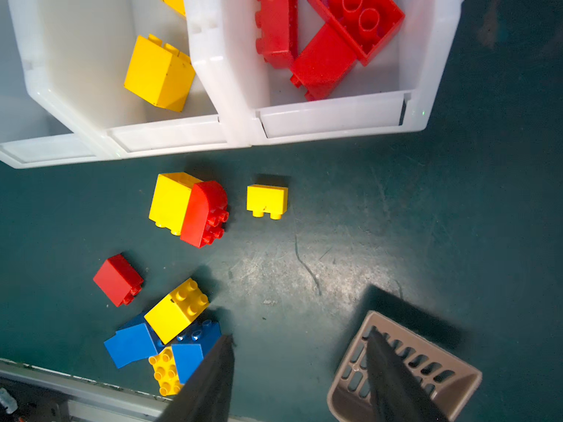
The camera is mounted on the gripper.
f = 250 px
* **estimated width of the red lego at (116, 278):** 4.3cm
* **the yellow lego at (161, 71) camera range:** 18.8cm
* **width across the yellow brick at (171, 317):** 3.1cm
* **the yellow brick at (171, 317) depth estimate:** 22.3cm
